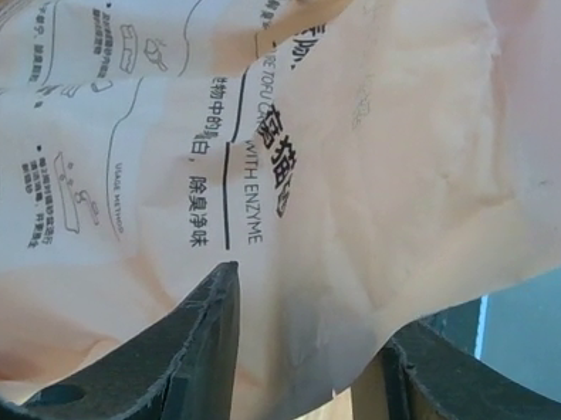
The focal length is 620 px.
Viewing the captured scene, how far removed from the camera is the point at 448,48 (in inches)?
4.81

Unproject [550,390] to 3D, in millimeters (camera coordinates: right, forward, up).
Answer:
(297, 665, -199)

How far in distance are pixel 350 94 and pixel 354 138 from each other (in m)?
0.012

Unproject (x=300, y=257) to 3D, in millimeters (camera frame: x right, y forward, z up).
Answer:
(5, 138, -11)

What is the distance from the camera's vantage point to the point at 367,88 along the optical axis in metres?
0.131

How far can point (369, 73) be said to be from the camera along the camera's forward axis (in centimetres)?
13.2

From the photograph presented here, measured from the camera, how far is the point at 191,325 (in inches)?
4.02

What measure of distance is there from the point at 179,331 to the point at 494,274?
0.057 m

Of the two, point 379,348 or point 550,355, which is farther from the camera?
point 550,355

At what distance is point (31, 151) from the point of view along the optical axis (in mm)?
191

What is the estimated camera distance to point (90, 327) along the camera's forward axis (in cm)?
17.3

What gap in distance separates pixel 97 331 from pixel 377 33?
109 millimetres

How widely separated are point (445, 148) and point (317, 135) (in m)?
0.036

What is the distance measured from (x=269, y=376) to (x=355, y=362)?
2.4 cm

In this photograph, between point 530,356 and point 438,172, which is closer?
point 438,172

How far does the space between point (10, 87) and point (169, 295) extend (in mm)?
104

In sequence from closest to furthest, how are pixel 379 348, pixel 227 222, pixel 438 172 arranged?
pixel 379 348 < pixel 438 172 < pixel 227 222

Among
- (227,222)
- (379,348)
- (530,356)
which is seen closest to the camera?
(379,348)

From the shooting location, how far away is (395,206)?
0.402ft

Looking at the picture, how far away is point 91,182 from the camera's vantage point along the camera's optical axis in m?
0.178

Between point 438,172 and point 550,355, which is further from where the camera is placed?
point 550,355

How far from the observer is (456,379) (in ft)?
0.268

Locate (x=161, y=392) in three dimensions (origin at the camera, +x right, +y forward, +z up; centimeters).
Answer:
(-1.4, 7.5, -2.2)
